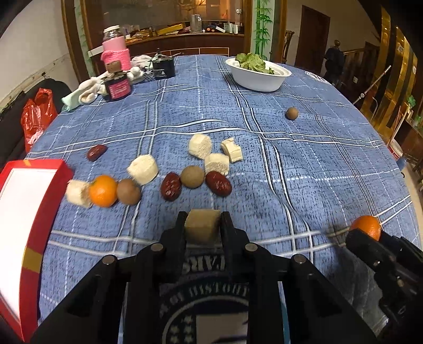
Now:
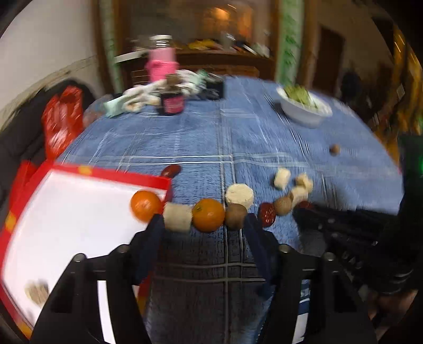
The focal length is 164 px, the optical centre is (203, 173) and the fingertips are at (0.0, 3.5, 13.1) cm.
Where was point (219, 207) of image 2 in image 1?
[112, 181]
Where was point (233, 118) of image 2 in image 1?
[172, 93]
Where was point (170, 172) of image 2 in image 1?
[94, 153]
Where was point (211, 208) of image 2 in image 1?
[102, 184]
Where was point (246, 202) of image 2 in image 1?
[143, 173]
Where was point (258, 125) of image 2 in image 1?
[197, 96]
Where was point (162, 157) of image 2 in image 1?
[96, 139]
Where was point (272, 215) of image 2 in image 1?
[173, 187]
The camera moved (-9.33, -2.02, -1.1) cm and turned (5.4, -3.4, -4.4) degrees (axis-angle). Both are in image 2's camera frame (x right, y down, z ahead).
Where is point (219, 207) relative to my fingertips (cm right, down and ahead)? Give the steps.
Match in image 1: (112, 181)
Lens distortion: too large to triangulate
Estimated depth ~ 15.6 cm
Right of the camera = (x - centre x) * depth / focal length = (219 - 203) * 15.6 / 164 = 1.5 cm
Down from the camera = (y - centre y) * depth / focal length = (207 - 173) * 15.6 / 164 = 3.2 cm
From the fingertips = (right, down, depth) - fingertips = (1.5, 3.2, 15.6) - (0.0, 3.5, 13.1) = (1.5, -0.3, 2.5) cm
Between the fingers? no
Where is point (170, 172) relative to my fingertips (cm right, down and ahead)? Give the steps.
Match in image 1: (94, 153)
Lens distortion: too large to triangulate
Estimated depth ~ 21.0 cm
Right of the camera ~ -4.4 cm
Down from the camera ~ -0.1 cm
From the fingertips = (right, down, depth) - fingertips = (-4.4, -0.1, 21.0) - (0.0, 3.5, 13.1) = (-4.4, -3.6, 7.9) cm
Between the fingers? no
